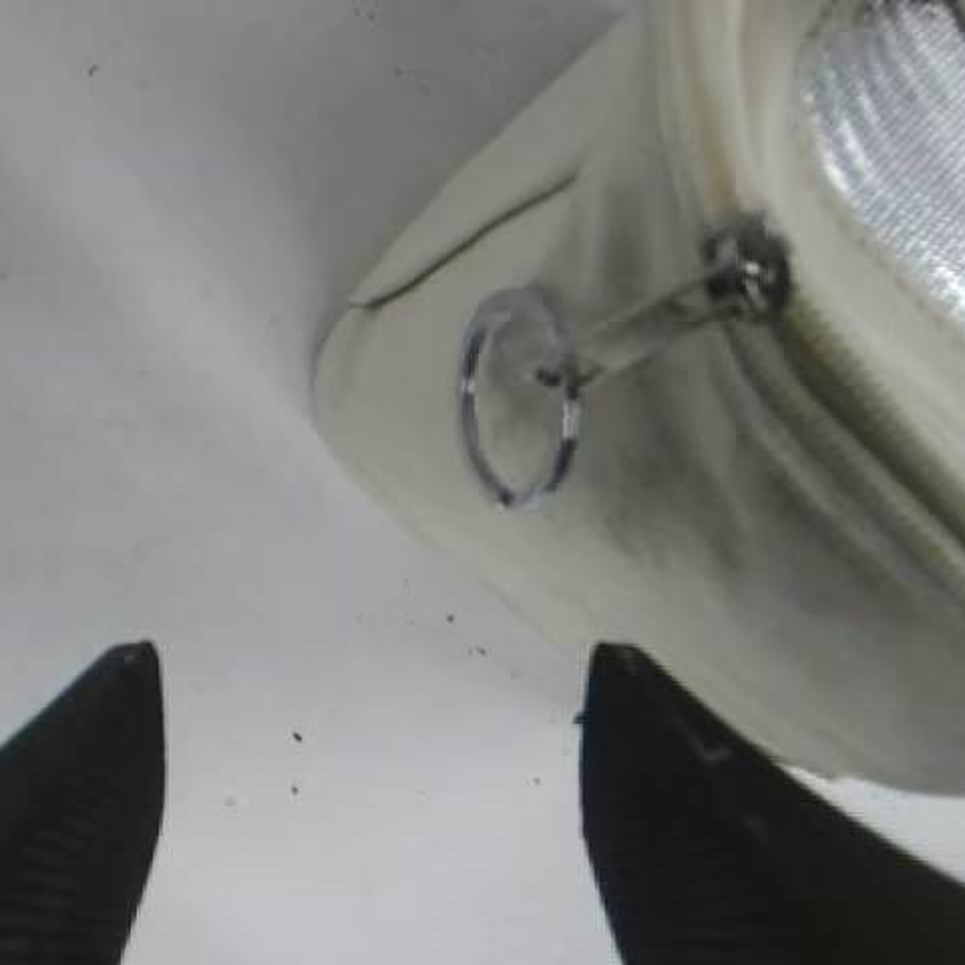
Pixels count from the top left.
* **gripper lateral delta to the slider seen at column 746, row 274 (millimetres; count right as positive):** 39
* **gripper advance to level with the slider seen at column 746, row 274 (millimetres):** 6
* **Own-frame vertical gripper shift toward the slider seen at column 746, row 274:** up
